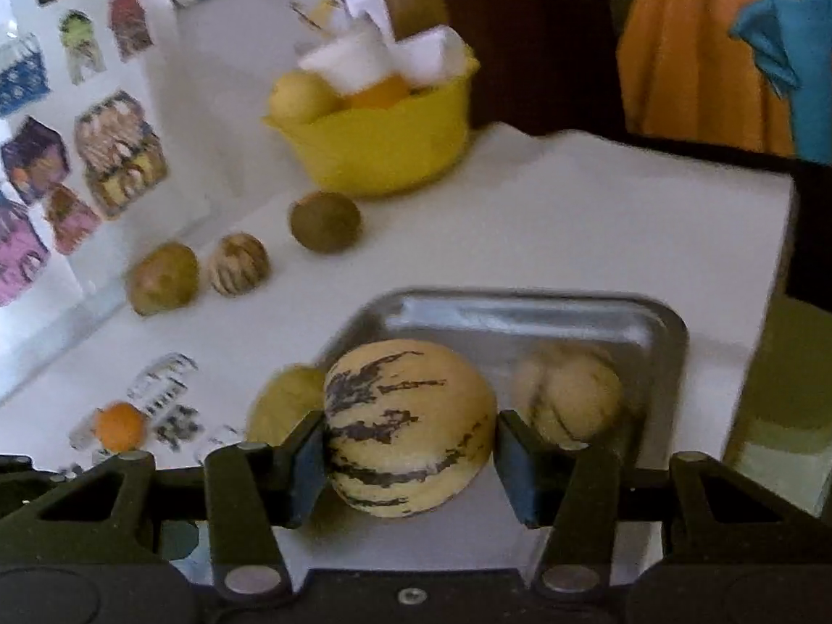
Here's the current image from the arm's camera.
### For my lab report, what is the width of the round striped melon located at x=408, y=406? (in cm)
Side to side, the width of the round striped melon located at x=408, y=406 is about 4.0 centimetres.

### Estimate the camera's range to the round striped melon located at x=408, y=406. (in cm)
The z-distance from the camera to the round striped melon located at x=408, y=406 is 12.1 centimetres.

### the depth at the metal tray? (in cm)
The distance from the camera to the metal tray is 31.0 centimetres.

